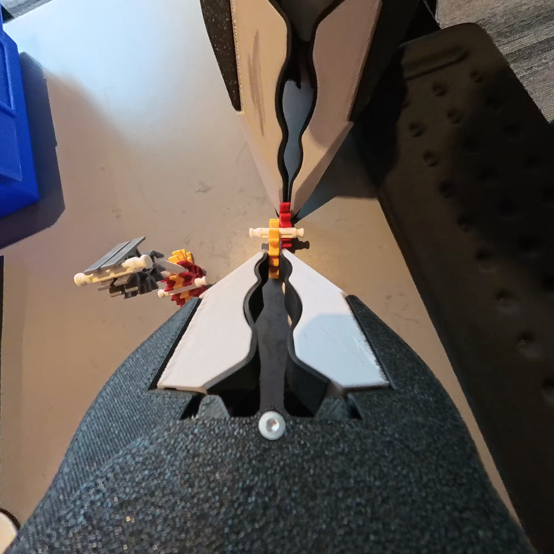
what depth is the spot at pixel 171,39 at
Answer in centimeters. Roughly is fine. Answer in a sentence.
Along the camera's viewing axis, the spot at pixel 171,39 is 21 cm out.

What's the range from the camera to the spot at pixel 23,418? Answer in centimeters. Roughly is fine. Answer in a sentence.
The camera is separated from the spot at pixel 23,418 by 17 cm.

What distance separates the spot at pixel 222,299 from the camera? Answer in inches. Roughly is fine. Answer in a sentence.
The spot at pixel 222,299 appears at a camera distance of 4 in.

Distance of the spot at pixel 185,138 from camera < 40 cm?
Yes

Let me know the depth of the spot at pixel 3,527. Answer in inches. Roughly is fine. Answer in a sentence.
In this image, the depth of the spot at pixel 3,527 is roughly 6 in.

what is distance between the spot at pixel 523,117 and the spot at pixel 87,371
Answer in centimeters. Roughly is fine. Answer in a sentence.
The straight-line distance between the spot at pixel 523,117 and the spot at pixel 87,371 is 32 cm.

